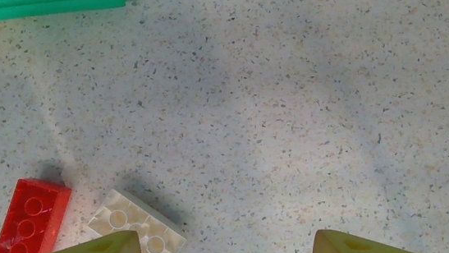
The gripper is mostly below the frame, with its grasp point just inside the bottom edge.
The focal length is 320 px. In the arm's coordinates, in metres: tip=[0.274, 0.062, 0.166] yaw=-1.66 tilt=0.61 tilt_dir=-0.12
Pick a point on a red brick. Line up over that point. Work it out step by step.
Red brick: pixel (28, 223)
Spot straight below the gripper: (222, 203)
Error right in the picture ≈ -0.137 m
Error up in the picture ≈ -0.011 m
Picture right, in the arm's axes = (cos(yaw), sin(yaw)) = (cos(-1.66), sin(-1.66)) = (-0.089, -0.996)
Picture up, in the arm's axes = (-sin(yaw), cos(yaw)) = (0.996, -0.089)
Move = error right × picture right + error up × picture up = -0.137 × (-0.089, -0.996) + (-0.011) × (0.996, -0.089) = (0.001, 0.137) m
Target = tip + move = (0.274, 0.062) + (0.001, 0.137) = (0.275, 0.199) m
Distance to move = √(0.001² + 0.137²) = 0.137 m
Lined up to begin with (within 0.02 m)? 0.137 ≥ 0.02, so no
